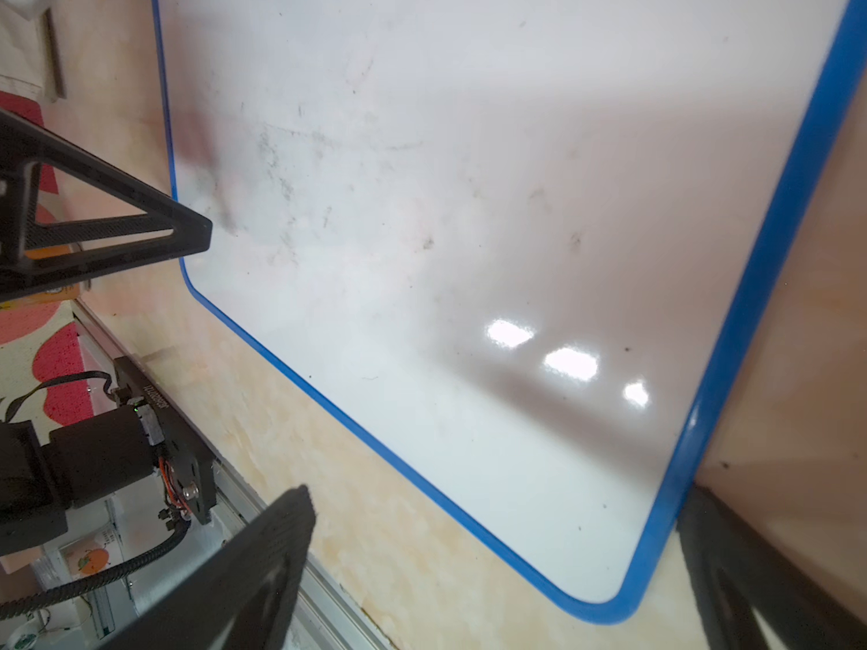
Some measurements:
Moving right, would the gripper be retreating from the thin blue strip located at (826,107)?
Answer:
No
From the gripper's fingertips, is the whiteboard located at (487,155) at most 20cm away in a straight line?
Answer:
Yes
If the robot picked up the whiteboard located at (487,155) and set it down at the thin blue strip, would the object move farther from the camera or closer to the camera?
Answer:
closer
